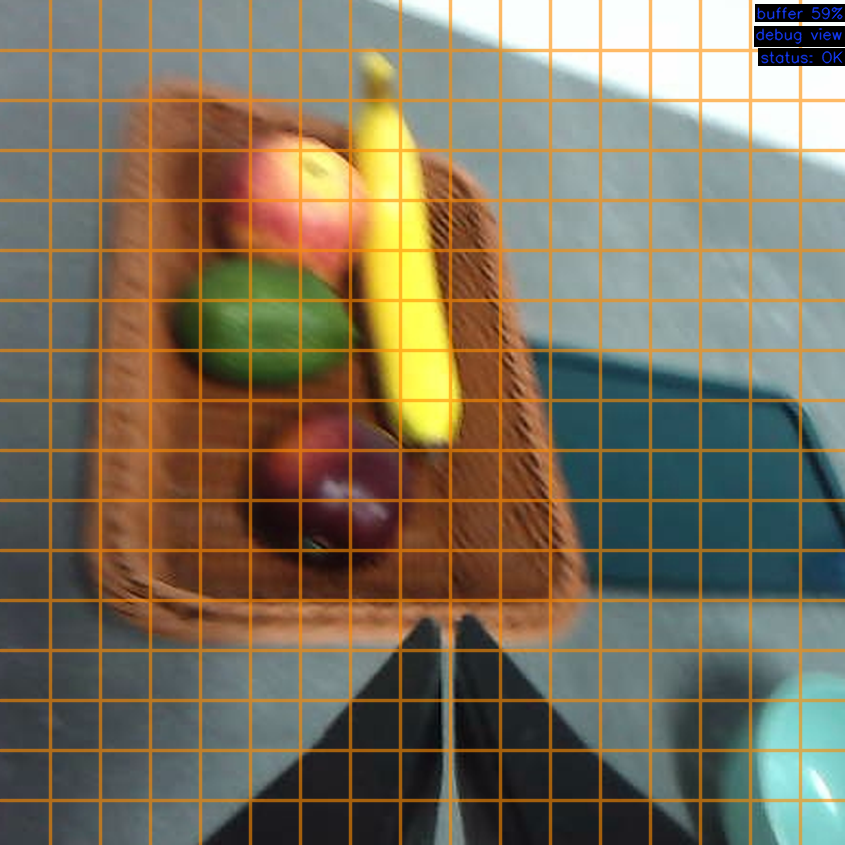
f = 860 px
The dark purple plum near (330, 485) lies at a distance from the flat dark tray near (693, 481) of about 27 centimeters.
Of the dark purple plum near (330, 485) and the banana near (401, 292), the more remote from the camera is the banana.
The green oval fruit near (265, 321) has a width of 5 centimeters.
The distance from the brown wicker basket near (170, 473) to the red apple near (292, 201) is 14 centimeters.
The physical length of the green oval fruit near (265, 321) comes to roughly 8 centimeters.
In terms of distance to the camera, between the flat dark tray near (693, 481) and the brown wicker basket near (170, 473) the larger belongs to the flat dark tray.
